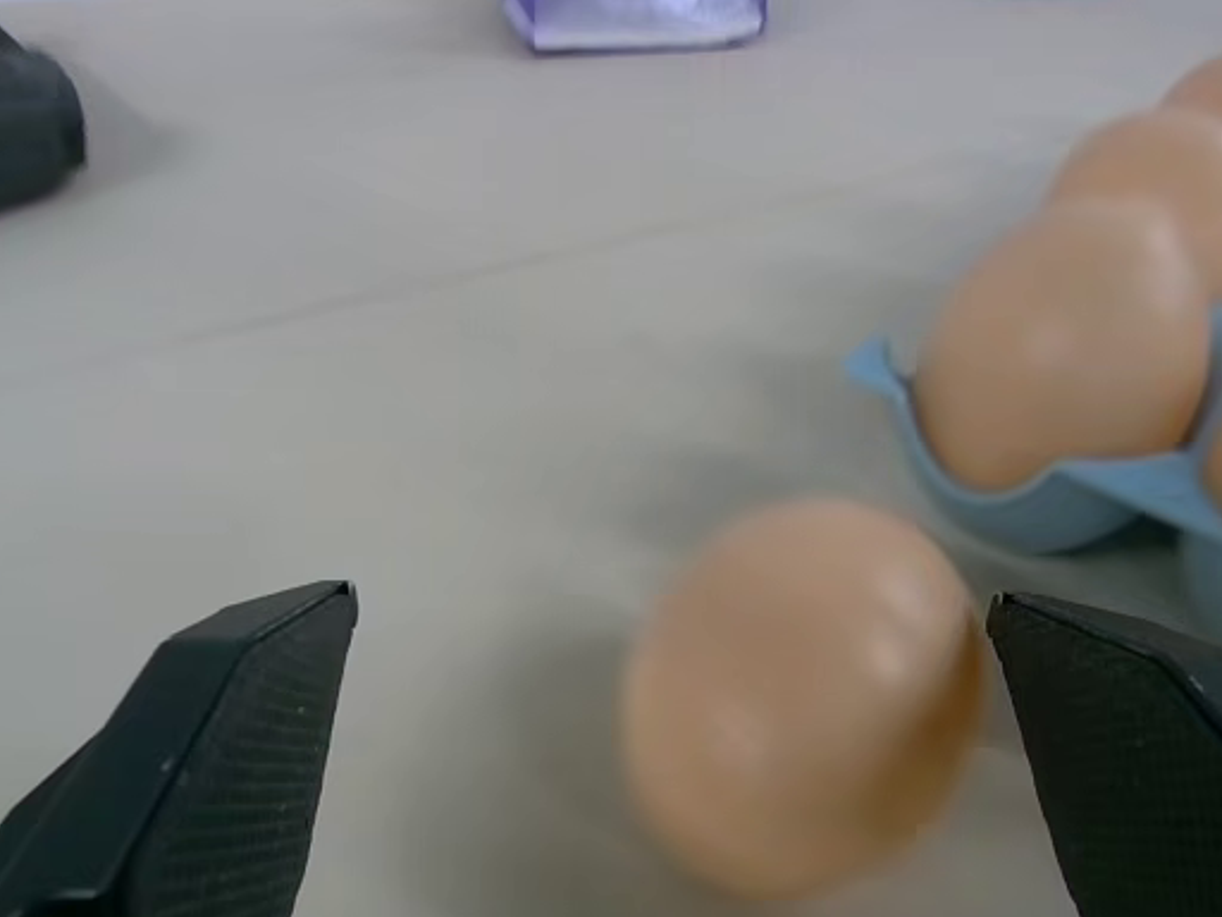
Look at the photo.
### Could you estimate how far the loose egg is from the camera? [m]
0.096 metres

### With the gripper opened to 0.021 metres, will the loose egg fit between the fingers?
No

